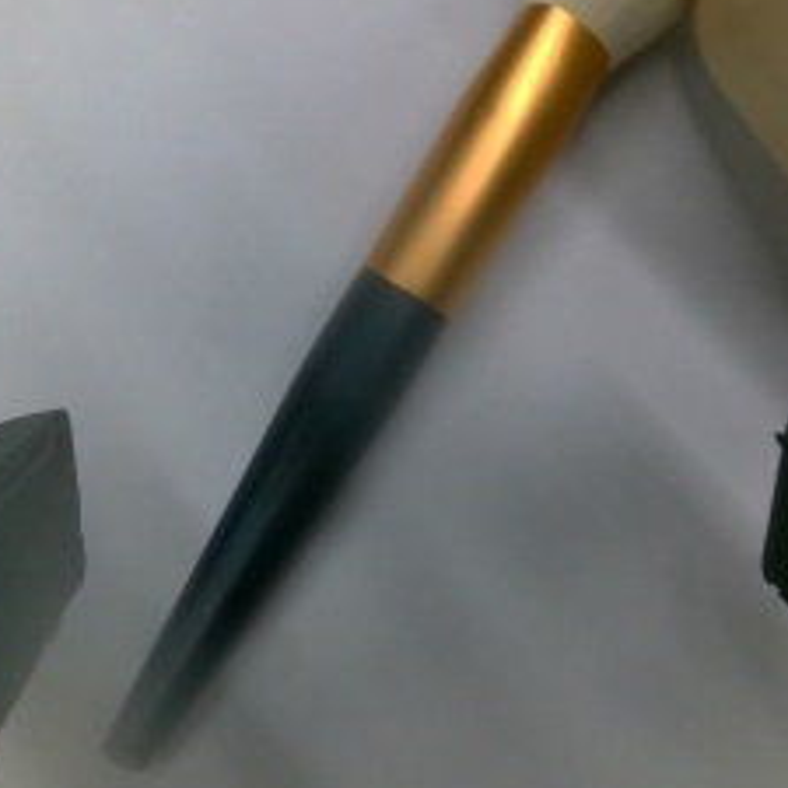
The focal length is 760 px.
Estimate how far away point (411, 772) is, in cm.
13.3
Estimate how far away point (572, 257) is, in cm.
12.9
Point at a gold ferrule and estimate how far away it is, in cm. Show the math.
Location: (520, 110)
Edge pixels: (407, 288), (576, 22)
Apparent size = √((576 - 407)² + (288 - 22)²) = 315 px
Actual size ≈ 4.5 cm
Depth = focal length · actual size / apparent size = 760 · 4.5 / 315 = 10.9 cm
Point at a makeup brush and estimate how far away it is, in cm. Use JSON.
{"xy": [593, 15], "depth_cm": 10.8}
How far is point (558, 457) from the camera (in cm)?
13.0
